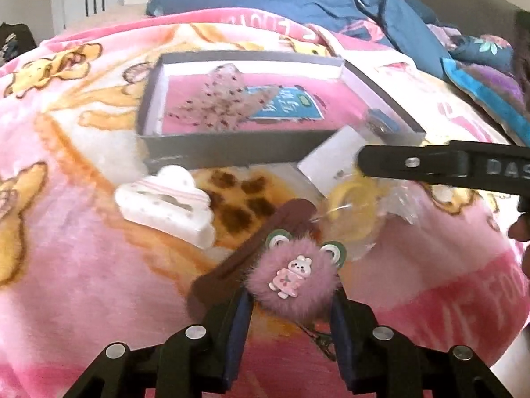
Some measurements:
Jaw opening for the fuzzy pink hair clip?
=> About 34 mm across.
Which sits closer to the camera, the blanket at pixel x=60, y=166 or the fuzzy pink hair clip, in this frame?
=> The fuzzy pink hair clip, I think.
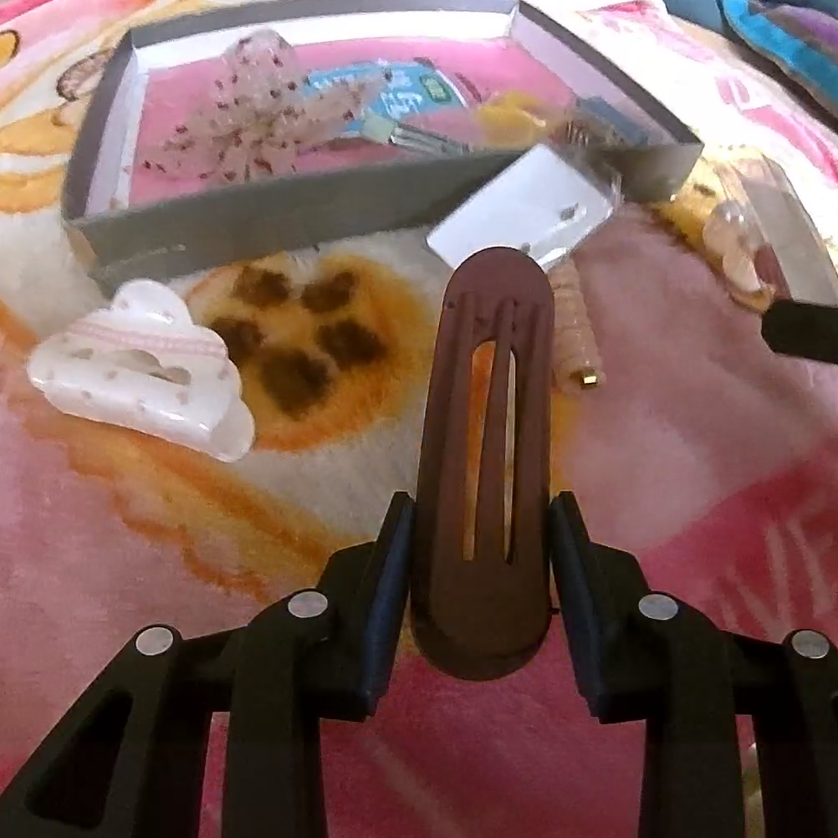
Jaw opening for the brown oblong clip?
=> About 30 mm across.
